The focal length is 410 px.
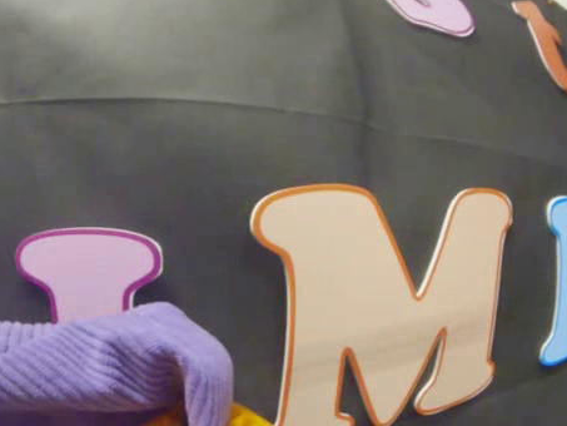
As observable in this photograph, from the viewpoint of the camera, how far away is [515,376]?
0.465m

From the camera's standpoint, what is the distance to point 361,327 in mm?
351

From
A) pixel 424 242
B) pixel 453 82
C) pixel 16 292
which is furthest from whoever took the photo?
pixel 453 82

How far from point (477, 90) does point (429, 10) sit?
0.529 ft

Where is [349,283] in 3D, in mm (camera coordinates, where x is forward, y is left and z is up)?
(345, -60, -69)

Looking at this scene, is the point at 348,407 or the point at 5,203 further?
the point at 348,407

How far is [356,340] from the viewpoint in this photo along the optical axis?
34.9 cm

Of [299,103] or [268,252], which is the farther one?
[299,103]

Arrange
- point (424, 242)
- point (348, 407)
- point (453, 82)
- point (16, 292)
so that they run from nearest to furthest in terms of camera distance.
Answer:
point (16, 292) → point (348, 407) → point (424, 242) → point (453, 82)

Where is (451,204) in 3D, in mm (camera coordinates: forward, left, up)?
(417, -187, 12)

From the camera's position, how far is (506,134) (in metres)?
0.503

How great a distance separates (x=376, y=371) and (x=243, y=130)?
0.287m

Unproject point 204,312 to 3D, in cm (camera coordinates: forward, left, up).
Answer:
(31.4, 6.3, -9.3)

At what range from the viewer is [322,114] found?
0.383m

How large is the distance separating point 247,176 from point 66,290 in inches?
7.30

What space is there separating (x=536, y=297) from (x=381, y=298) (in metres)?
0.314

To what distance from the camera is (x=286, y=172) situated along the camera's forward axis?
1.157 ft

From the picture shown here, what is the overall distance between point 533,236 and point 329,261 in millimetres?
358

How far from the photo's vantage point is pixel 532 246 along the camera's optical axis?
0.487 meters

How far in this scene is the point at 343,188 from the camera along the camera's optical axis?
1.133ft

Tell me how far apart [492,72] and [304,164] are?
0.418 metres

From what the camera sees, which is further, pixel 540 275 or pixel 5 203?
pixel 540 275

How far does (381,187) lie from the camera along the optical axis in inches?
15.37
